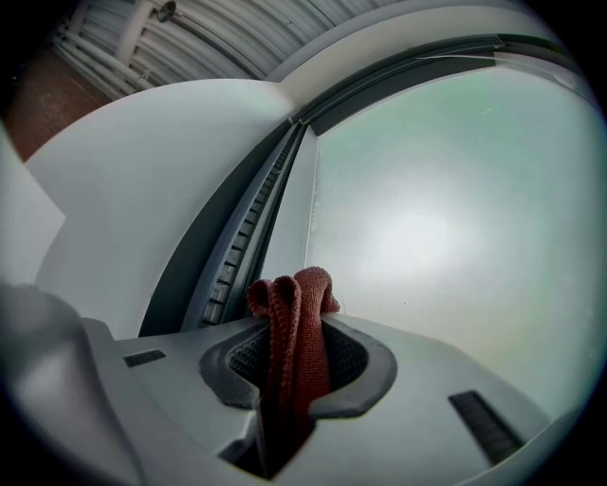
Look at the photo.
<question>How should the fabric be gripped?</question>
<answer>Pinch a fold firmly so that it doesn't slip out.</answer>
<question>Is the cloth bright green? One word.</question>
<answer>No.</answer>
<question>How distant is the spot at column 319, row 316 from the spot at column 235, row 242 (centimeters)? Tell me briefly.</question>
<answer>Just about 8.1 centimeters.</answer>
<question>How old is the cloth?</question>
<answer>I can't tell the cloth's age from a photo.</answer>
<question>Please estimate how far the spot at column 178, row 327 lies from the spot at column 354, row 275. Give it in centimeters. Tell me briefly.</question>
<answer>Roughly 14.7 centimeters in a straight line.</answer>
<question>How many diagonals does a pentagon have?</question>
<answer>A pentagon has five diagonals.</answer>
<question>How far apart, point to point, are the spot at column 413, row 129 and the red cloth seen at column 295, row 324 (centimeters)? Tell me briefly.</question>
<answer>Best guess: 31.3 centimeters.</answer>
